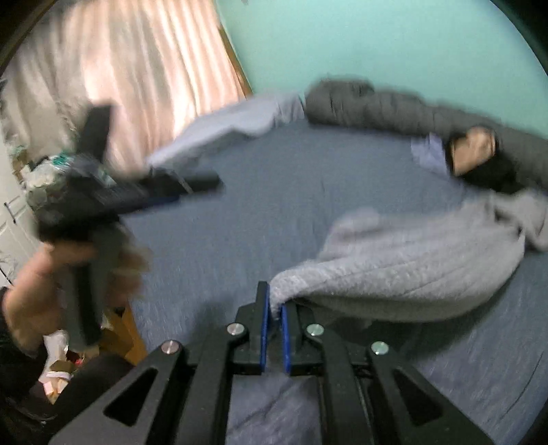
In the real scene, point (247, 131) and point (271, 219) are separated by seventy-two centimetres, point to point.
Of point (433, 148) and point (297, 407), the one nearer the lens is point (297, 407).
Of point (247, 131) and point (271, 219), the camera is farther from point (247, 131).
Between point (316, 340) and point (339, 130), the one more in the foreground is point (316, 340).
